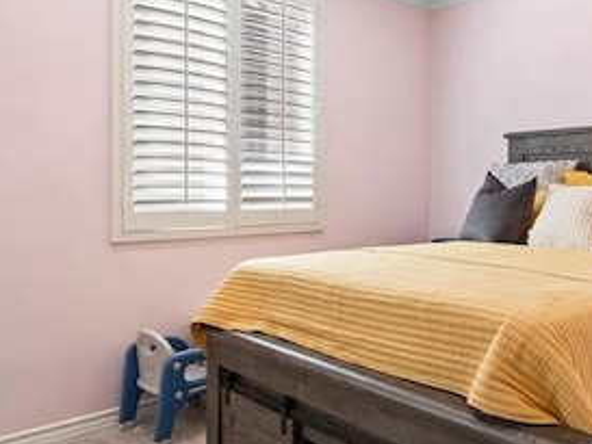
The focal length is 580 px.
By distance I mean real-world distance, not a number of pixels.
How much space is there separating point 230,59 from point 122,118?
0.69m

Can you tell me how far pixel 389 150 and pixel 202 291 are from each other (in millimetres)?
1659

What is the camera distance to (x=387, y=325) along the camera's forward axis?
1.69m

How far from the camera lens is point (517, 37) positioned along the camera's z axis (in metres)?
3.66

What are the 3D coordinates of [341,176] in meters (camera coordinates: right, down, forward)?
(0.33, -0.31, 3.90)

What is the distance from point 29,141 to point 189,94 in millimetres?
782

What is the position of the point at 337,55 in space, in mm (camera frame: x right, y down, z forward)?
(299, -1116, 3826)

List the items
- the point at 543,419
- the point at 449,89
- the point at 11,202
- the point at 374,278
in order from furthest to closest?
the point at 449,89 → the point at 11,202 → the point at 374,278 → the point at 543,419

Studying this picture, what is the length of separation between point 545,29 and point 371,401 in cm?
291

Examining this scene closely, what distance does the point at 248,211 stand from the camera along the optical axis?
3.50m

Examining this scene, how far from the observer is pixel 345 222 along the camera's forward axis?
3.94 m

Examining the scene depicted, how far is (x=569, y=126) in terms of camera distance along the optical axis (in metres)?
3.34

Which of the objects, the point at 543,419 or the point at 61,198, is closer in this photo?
the point at 543,419

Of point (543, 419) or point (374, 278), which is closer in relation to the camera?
point (543, 419)

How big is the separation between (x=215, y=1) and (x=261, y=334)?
6.56ft

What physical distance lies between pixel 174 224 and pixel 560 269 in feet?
6.70

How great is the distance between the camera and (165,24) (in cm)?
315

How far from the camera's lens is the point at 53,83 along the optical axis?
290cm

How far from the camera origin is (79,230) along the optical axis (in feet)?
9.84

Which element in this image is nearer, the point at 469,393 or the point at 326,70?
the point at 469,393

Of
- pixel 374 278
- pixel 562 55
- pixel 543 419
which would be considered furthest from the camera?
pixel 562 55

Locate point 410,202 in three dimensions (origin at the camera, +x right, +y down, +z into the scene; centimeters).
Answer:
(89, -15, 429)

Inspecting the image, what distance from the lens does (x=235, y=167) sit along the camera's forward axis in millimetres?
3428
